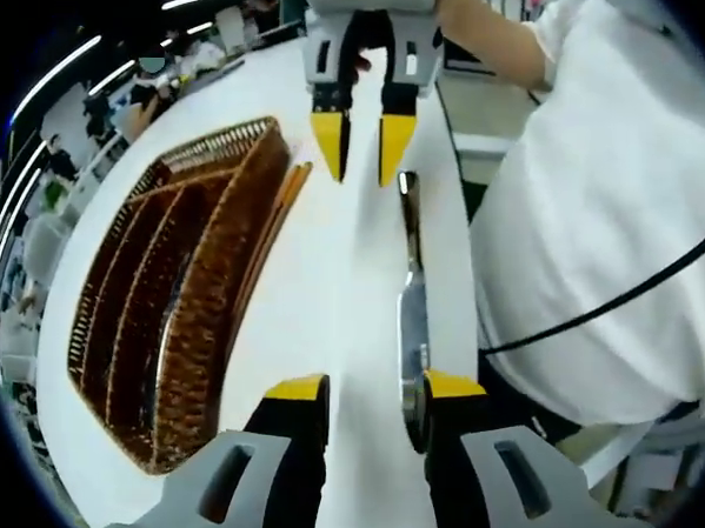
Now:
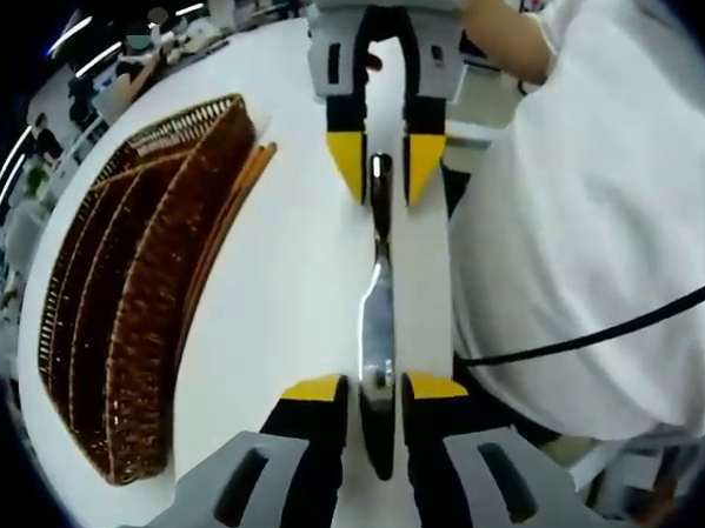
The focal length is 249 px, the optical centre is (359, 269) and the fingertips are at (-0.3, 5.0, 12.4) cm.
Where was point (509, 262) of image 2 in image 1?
[522, 259]
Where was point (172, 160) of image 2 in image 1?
[216, 176]
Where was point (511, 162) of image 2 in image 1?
[520, 168]
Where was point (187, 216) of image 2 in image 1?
[236, 227]
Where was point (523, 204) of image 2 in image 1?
[531, 206]
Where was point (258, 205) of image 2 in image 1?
[300, 218]
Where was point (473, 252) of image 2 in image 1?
[492, 254]
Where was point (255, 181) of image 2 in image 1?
[296, 197]
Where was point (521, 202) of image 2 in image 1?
[530, 205]
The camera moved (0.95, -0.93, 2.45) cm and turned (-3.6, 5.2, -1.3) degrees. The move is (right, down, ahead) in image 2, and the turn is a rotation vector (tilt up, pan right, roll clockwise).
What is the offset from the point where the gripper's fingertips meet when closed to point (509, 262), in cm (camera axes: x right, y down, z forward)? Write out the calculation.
Match in image 1: (522, 259)
Lens distortion: too large to triangulate
Estimated depth ≈ 13.8 cm
Right of the camera ≈ 9.5 cm
Down from the camera ≈ -0.4 cm
Offset = (right, down, depth) − fingertips = (9.5, -0.4, 13.8) − (-0.3, 5.0, 12.4) = (9.8, -5.4, 1.4) cm
Between the fingers? no
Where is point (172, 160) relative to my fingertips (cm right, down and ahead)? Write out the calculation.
Match in image 1: (216, 176)
Lens distortion: too large to triangulate
Estimated depth ≈ 14.9 cm
Right of the camera ≈ -15.7 cm
Down from the camera ≈ -9.1 cm
Offset = (right, down, depth) − fingertips = (-15.7, -9.1, 14.9) − (-0.3, 5.0, 12.4) = (-15.4, -14.1, 2.5) cm
Between the fingers? no
